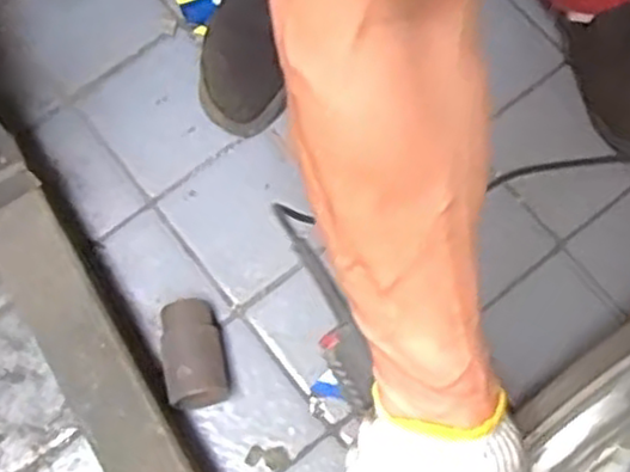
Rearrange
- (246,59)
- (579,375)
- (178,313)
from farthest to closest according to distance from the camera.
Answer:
(246,59) > (178,313) > (579,375)

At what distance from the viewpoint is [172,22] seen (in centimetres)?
97.9

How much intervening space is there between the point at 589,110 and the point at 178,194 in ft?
1.471

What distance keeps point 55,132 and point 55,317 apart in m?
0.249

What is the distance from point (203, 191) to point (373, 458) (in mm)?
474

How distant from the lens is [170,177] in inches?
35.84

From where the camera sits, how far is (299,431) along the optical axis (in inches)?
32.37

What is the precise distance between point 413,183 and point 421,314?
7.7 centimetres

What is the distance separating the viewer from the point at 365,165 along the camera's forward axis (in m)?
0.342

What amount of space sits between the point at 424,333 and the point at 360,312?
35 millimetres

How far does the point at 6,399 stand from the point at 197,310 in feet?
0.715

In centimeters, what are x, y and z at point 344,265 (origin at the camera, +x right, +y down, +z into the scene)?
(1.4, 1.4, 39.6)

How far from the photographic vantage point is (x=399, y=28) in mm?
318

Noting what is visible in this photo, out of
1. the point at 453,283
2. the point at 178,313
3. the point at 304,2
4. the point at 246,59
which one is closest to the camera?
the point at 304,2

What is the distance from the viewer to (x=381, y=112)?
0.329 meters

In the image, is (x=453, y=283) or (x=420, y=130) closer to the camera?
(x=420, y=130)

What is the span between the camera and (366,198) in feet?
1.161

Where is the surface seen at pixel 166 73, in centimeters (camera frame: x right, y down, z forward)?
(-16.6, -18.0, 95.1)

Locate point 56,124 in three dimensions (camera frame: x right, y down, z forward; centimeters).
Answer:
(-28.6, -12.2, 93.7)

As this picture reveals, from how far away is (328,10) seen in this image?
0.305m

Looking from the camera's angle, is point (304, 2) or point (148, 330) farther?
point (148, 330)

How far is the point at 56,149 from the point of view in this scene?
928 millimetres

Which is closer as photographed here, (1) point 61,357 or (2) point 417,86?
(2) point 417,86
